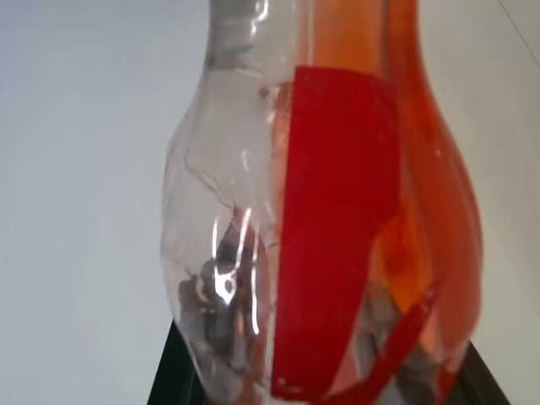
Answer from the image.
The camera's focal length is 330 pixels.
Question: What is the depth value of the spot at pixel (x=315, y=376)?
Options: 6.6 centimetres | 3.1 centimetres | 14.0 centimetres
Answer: 6.6 centimetres

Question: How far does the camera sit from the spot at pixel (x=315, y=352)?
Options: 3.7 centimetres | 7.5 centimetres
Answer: 7.5 centimetres

